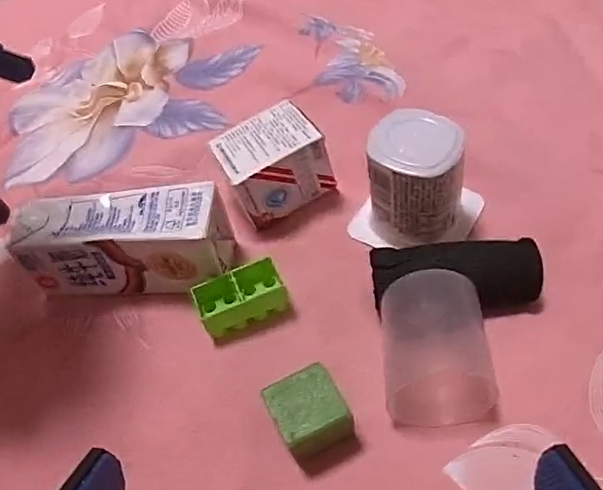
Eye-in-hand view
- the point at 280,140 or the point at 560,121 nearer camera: point at 280,140
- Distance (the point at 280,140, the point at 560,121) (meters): 0.194
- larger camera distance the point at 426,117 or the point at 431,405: point at 426,117
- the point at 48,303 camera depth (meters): 0.275
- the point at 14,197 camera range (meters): 0.340
